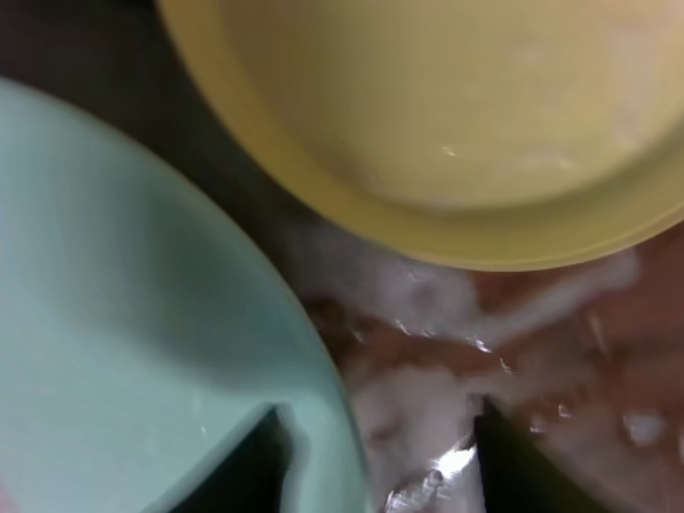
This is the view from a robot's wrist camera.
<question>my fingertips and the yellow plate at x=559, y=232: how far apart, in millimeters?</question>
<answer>86 mm, roughly.</answer>
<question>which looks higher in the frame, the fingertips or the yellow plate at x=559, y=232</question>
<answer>The yellow plate at x=559, y=232 is higher in the frame.</answer>
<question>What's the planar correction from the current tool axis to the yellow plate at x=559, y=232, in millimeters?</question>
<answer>Move 57 mm to the right and 20 mm up.</answer>
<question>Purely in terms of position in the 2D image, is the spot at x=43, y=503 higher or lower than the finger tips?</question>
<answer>The spot at x=43, y=503 is lower in the 2D image.</answer>
